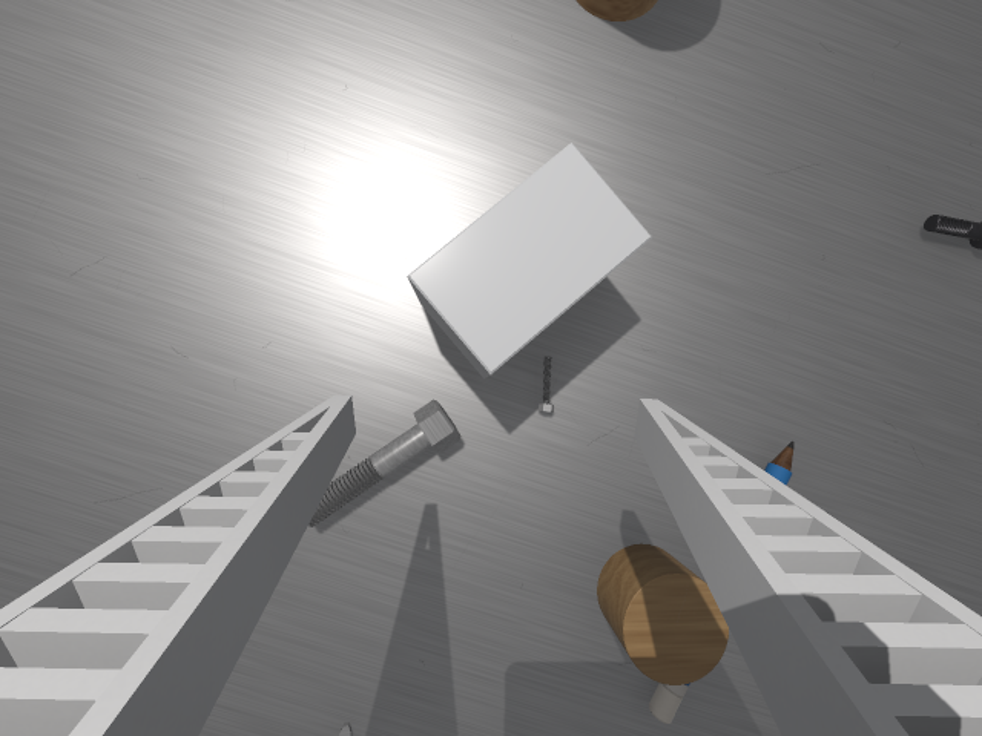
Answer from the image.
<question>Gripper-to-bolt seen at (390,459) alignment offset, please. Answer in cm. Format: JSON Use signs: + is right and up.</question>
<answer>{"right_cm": -4.5, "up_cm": -5.4}</answer>
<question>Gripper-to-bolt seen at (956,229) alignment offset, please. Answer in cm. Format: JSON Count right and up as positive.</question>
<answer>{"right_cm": 22.2, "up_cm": 3.4}</answer>
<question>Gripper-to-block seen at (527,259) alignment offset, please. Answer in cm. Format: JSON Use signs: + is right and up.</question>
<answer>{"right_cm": 1.1, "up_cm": 3.0}</answer>
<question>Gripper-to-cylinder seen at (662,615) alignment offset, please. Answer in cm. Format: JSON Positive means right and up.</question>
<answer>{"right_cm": 6.5, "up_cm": -10.1}</answer>
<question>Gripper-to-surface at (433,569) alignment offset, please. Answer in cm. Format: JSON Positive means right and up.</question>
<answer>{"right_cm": -2.8, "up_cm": -10.8}</answer>
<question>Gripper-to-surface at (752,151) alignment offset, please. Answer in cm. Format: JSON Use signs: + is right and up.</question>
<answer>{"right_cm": 12.7, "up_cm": 6.9}</answer>
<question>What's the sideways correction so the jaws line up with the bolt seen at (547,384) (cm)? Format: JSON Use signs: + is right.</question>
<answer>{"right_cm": 2.4}</answer>
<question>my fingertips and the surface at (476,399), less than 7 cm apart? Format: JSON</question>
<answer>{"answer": false}</answer>
